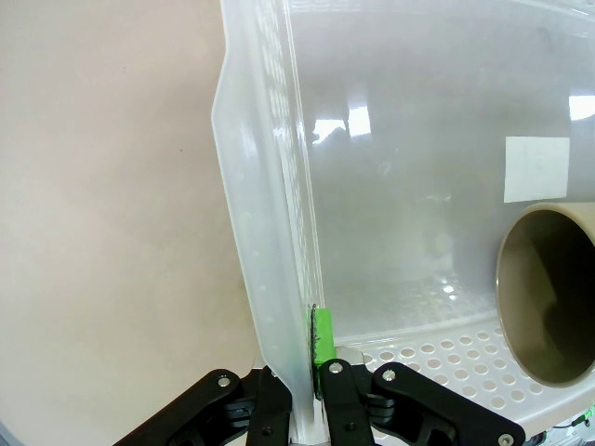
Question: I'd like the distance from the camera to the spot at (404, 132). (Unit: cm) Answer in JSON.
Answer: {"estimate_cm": 14.9}

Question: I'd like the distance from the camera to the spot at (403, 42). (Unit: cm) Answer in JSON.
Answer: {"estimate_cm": 13.4}

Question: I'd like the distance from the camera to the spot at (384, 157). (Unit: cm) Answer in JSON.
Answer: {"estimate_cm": 15.3}

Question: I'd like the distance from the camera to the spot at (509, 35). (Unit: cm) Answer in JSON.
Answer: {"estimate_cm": 13.0}

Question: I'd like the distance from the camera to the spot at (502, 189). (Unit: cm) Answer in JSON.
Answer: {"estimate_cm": 15.7}

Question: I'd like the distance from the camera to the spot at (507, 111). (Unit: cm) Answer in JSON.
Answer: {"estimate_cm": 14.3}

